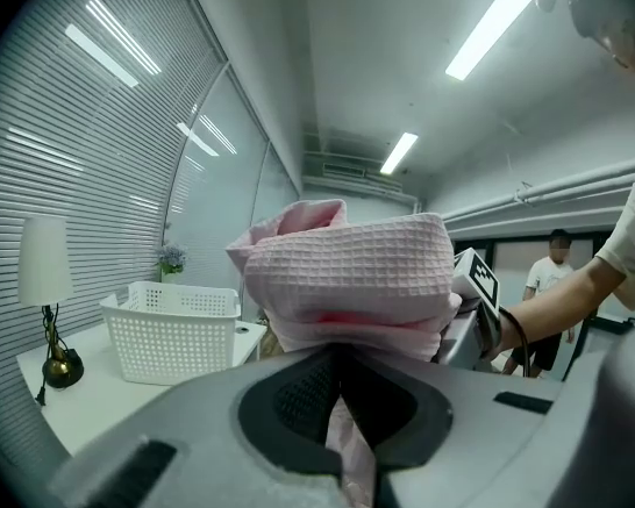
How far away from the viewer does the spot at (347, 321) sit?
96mm.

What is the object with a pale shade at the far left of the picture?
It is a table lamp.

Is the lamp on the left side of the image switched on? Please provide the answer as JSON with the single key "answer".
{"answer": "no"}

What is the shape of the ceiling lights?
The ceiling lights are long, narrow rectangles.

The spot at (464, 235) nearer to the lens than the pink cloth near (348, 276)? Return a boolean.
False

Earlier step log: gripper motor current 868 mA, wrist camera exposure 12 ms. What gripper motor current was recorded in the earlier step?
The recorded gripper motor current was 868 mA.

